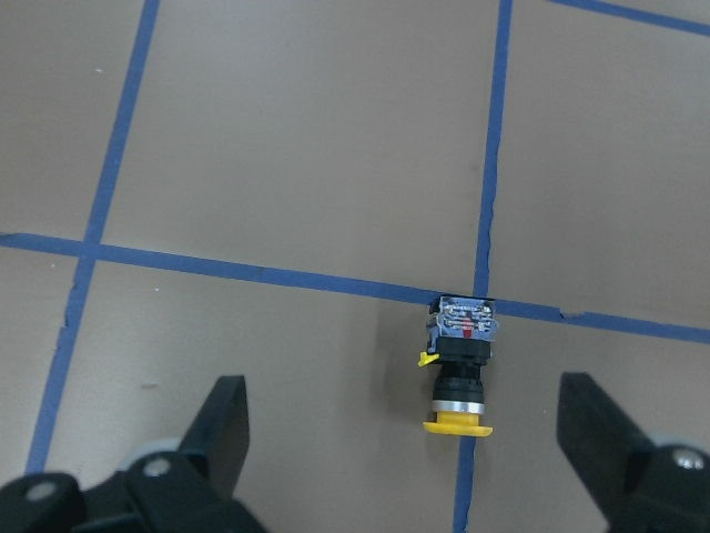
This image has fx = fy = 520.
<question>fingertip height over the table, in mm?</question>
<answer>The tips are 157 millimeters up.</answer>
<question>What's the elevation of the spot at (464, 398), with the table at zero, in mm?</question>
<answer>It's 28 millimeters up.</answer>
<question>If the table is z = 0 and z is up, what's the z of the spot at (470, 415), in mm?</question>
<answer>Its height is 26 millimeters.</answer>
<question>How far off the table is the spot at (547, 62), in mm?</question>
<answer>Its height is 0 millimeters.</answer>
